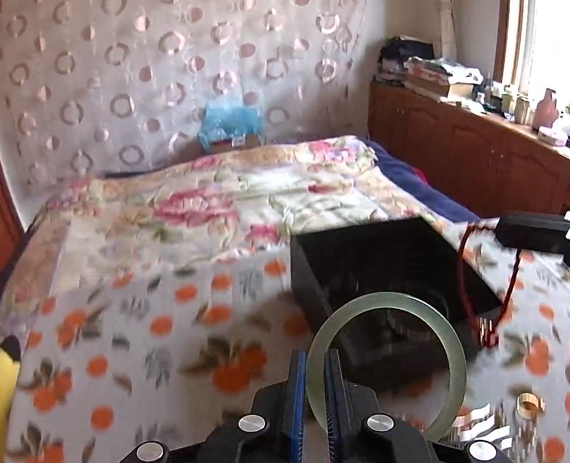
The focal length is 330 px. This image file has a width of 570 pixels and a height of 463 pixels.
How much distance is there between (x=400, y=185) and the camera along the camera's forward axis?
116.3 cm

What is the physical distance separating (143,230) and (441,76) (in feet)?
5.190

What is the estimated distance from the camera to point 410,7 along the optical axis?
5.939ft

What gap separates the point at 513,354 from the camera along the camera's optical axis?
21.6 centimetres

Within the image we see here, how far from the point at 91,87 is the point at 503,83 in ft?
7.737

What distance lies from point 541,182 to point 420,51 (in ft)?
3.962

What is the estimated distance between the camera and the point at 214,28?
1629 millimetres

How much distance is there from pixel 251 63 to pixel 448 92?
1.142 m

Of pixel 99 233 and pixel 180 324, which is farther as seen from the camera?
pixel 99 233

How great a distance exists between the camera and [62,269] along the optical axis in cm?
72.6

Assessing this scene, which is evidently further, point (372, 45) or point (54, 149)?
point (372, 45)

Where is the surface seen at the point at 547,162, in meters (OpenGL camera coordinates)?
(1.049, 0.330, -1.012)

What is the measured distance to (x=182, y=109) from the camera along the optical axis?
182.6cm

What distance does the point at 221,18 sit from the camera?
1.607m

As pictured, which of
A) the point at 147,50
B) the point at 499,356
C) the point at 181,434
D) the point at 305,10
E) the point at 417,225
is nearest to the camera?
the point at 181,434

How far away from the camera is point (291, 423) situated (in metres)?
0.075

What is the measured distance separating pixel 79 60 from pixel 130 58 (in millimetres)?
315

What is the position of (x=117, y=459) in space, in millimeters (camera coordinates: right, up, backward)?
(-117, -145, -159)

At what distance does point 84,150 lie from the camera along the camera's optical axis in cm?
169.1

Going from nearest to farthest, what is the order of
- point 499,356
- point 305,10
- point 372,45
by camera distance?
1. point 499,356
2. point 305,10
3. point 372,45

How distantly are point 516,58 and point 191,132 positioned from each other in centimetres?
202.0

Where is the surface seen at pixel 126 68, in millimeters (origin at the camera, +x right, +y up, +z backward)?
(-910, 955, -1559)

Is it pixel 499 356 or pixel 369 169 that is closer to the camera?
pixel 499 356
